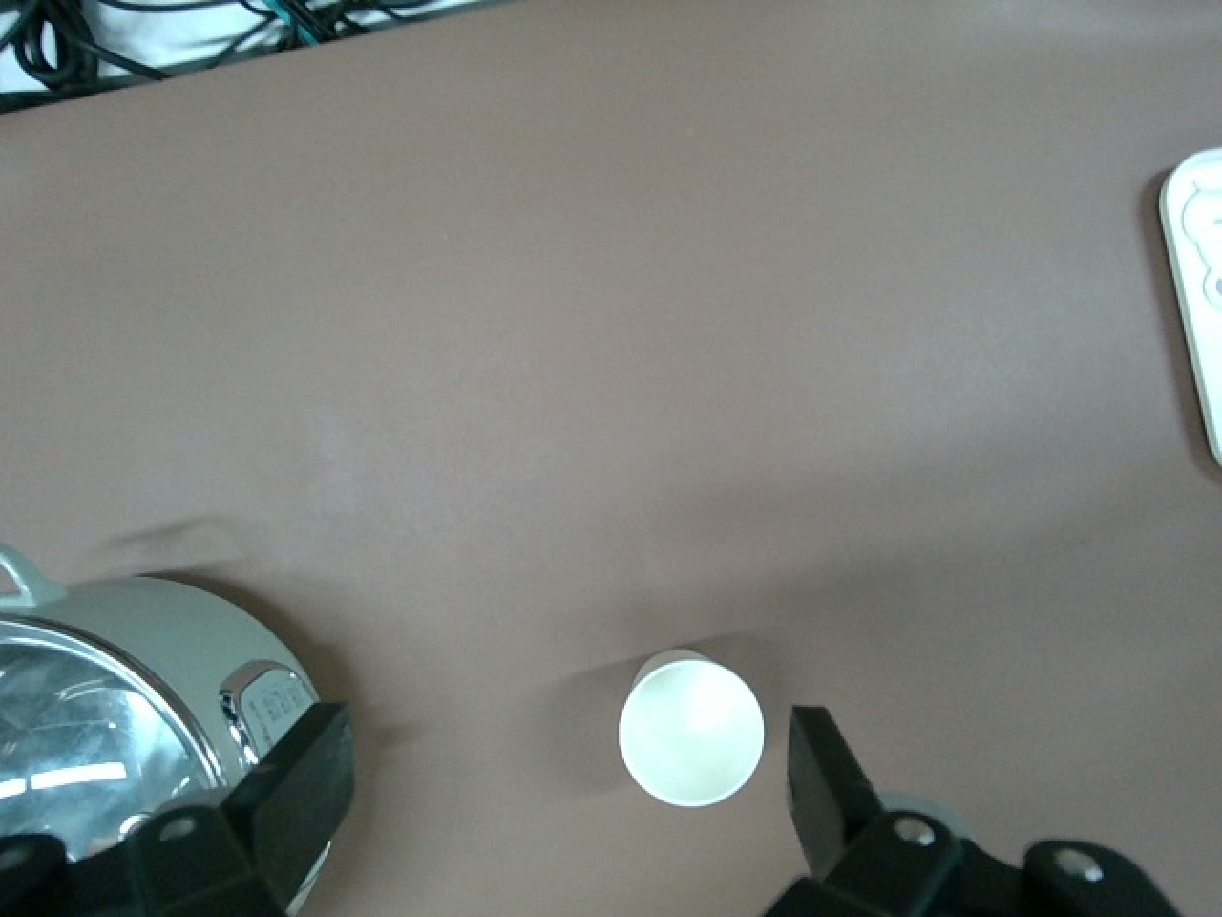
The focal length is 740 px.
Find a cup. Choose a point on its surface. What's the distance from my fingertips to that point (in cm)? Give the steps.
Where the fingertips would meet: at (570, 746), depth ≈ 16.4 cm
Cup: at (694, 717), depth ≈ 39.5 cm
Forward = object depth - fingertip depth = 39.5 - 16.4 = 23.1 cm
Right of the fingertips ≈ 5.1 cm
Down from the fingertips ≈ 7.2 cm
Straight-line distance = sqrt(forward^2 + right^2 + down^2) = sqrt(23.1^2 + 5.1^2 + 7.2^2) = 24.7 cm
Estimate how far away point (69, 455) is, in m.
0.474
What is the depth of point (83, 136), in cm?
48.4
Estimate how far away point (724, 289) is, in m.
0.485
